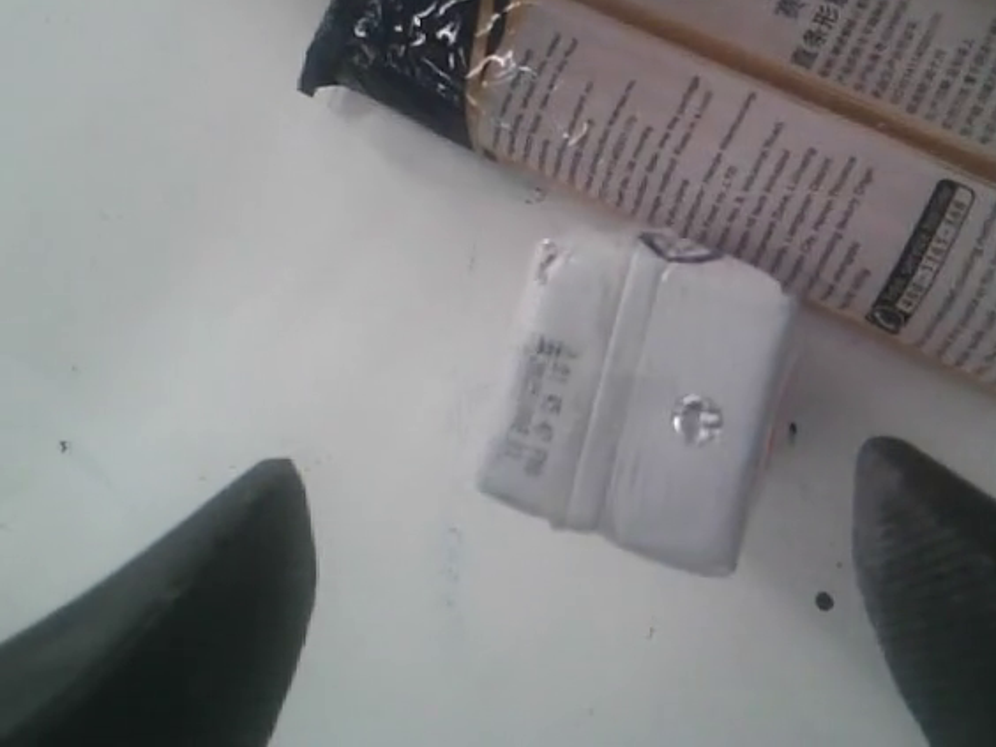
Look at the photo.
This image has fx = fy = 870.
[INFO] TCP to the long navy packet located at <795, 166> along tool axis (centimeters): 10
[INFO] side offset from the gripper to the long navy packet located at <795, 166> (centimeters): right 5
[INFO] camera-to-small white-blue carton located at <638, 401> distance (centimeters): 13
